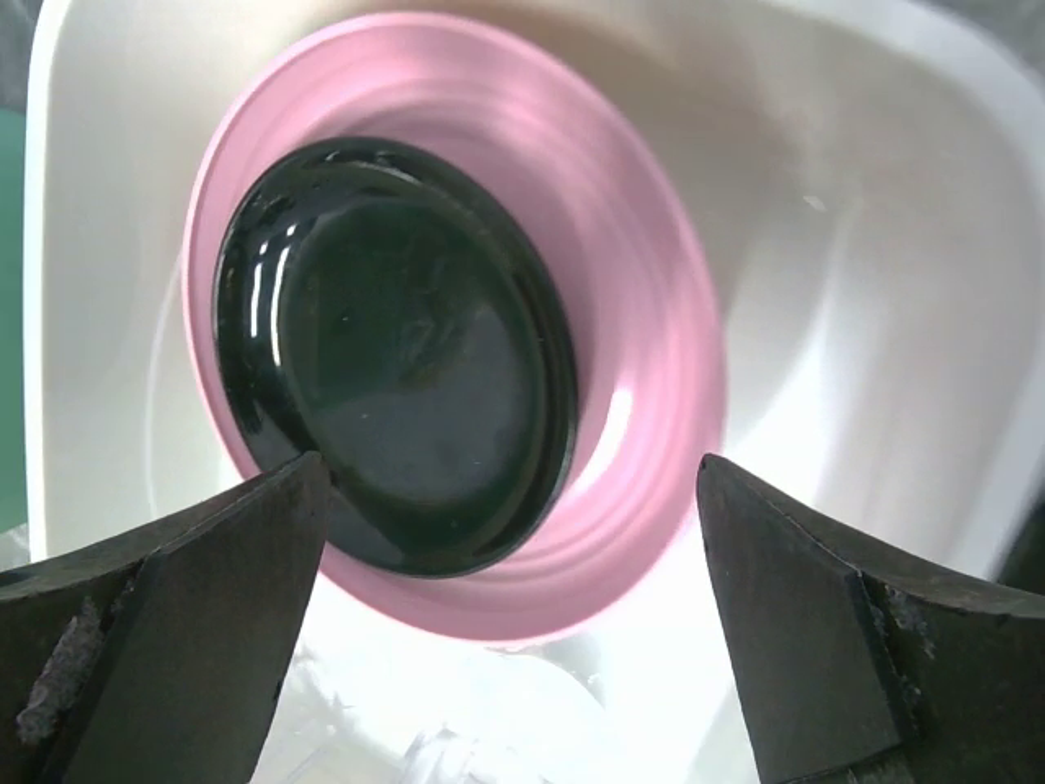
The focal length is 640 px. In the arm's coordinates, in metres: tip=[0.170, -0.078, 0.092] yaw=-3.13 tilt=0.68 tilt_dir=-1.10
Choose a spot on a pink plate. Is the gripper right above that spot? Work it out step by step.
Pink plate: at (629, 410)
Spot straight below the gripper: (567, 417)
Offset right in the image ≈ 0.011 m
Offset up in the image ≈ -0.006 m
Image right, in the arm's axes = (cos(yaw), sin(yaw)) = (cos(-3.13), sin(-3.13)) = (-1.000, -0.012)
Image up, in the arm's axes = (-sin(yaw), cos(yaw)) = (0.012, -1.000)
Move = offset right × image right + offset up × image up = 0.011 × (-1.000, -0.012) + (-0.006) × (0.012, -1.000) = (-0.011, 0.006) m
Goal = tip + move = (0.170, -0.078) + (-0.011, 0.006) = (0.159, -0.072) m
Distance to move = √((-0.011)² + 0.006²) = 0.013 m
Lined up (within 0.02 m)? 0.013 < 0.02, so yes
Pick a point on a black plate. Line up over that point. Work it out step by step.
Black plate: at (394, 350)
Spot straight below the gripper: (567, 417)
Offset right in the image ≈ -0.062 m
Offset up in the image ≈ 0.014 m
Image right, in the arm's axes = (cos(yaw), sin(yaw)) = (cos(-3.13), sin(-3.13)) = (-1.000, -0.012)
Image up, in the arm's axes = (-sin(yaw), cos(yaw)) = (0.012, -1.000)
Move = offset right × image right + offset up × image up = -0.062 × (-1.000, -0.012) + 0.014 × (0.012, -1.000) = (0.062, -0.013) m
Goal = tip + move = (0.170, -0.078) + (0.062, -0.013) = (0.232, -0.091) m
Distance to move = √(0.062² + (-0.013)²) = 0.063 m
Lined up before moving (within 0.02 m)? 0.063 ≥ 0.02, so no
